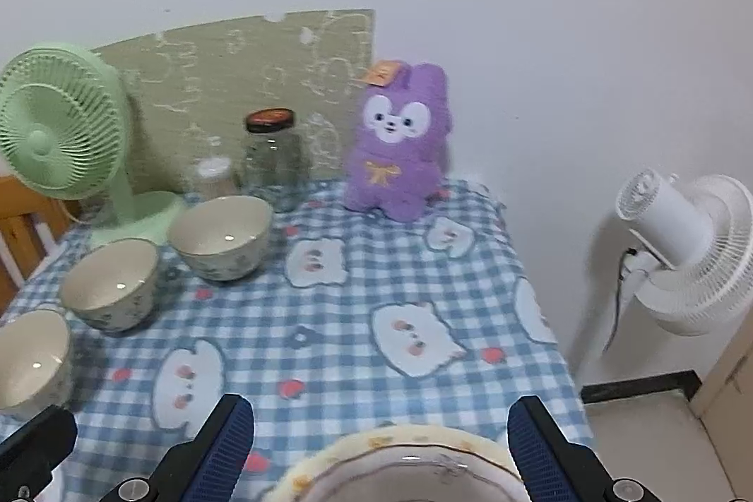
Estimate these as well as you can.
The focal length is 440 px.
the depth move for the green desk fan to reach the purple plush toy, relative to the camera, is farther
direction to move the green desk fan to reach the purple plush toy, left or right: right
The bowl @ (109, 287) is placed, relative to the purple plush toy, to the left in this shot.
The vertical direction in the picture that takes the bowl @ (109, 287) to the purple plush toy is up.
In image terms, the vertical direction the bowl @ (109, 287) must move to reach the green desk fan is up.
